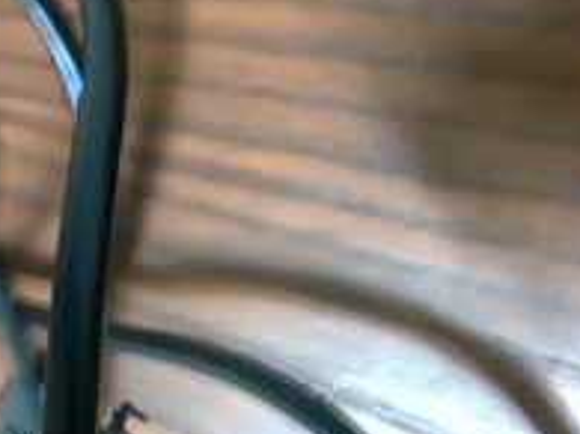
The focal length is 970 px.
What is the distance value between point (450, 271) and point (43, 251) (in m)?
0.069

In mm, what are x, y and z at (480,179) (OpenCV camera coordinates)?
(23, -5, 132)

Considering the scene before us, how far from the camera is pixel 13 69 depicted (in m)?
0.163

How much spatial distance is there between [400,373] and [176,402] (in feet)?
0.123

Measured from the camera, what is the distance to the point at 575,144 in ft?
0.416

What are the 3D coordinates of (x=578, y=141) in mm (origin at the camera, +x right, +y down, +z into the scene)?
(33, -9, 127)

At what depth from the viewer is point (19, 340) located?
0.556 feet

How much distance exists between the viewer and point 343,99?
0.138 meters

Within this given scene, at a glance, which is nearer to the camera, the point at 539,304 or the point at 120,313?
the point at 539,304

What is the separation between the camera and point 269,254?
0.482 feet

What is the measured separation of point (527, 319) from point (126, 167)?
0.063 meters

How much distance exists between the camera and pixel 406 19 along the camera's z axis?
13.3 centimetres

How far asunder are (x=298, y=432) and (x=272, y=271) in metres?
0.024

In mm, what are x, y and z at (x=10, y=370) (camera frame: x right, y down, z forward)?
(-51, 29, 174)

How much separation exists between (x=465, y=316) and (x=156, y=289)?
48mm

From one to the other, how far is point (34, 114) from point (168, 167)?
28 mm

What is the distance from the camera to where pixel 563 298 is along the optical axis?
13.1cm

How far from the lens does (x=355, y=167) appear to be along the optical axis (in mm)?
139

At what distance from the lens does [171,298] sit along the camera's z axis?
0.511 feet

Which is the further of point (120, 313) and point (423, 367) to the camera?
point (120, 313)
